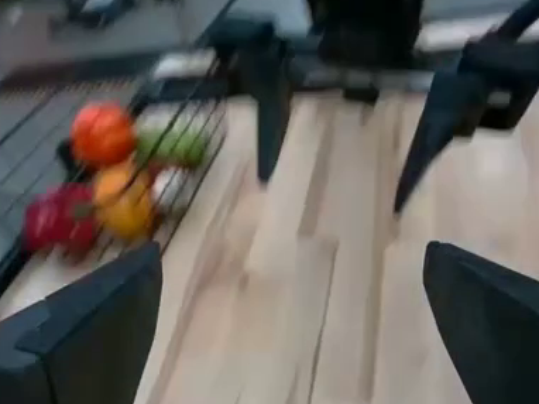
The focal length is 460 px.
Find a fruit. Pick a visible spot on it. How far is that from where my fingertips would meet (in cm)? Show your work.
Where the fingertips would meet: pixel (296, 260), depth ≈ 11.0 cm
Fruit: pixel (103, 141), depth ≈ 55.8 cm
Forward = object depth - fingertip depth = 55.8 - 11.0 = 44.8 cm
Right of the fingertips ≈ -19.3 cm
Down from the fingertips ≈ -6.6 cm
Straight-line distance = √(forward² + right² + down²) = √(44.8² + (-19.3)² + (-6.6)²) = 49.2 cm
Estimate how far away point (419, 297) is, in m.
0.376
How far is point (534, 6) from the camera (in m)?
0.526
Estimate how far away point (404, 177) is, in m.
0.240
